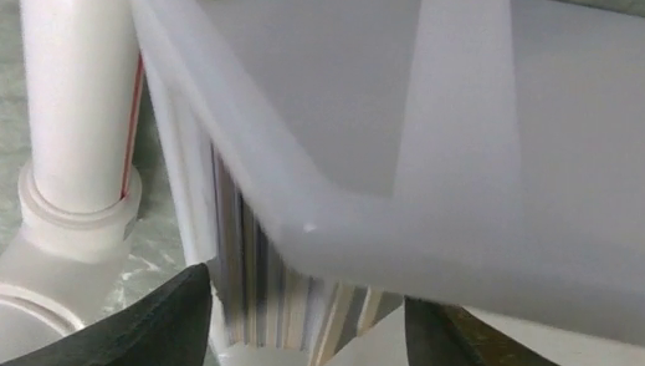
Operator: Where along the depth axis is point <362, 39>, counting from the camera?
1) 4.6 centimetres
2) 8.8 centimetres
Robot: 2
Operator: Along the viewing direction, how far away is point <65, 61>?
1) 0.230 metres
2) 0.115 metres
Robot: 2
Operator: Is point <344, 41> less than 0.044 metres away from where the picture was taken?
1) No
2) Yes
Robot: 1
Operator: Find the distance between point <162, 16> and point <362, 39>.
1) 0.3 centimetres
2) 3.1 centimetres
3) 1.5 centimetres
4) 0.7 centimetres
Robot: 2
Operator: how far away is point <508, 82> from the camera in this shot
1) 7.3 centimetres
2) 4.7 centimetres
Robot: 1
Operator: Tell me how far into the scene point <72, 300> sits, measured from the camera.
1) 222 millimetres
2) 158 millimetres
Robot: 2
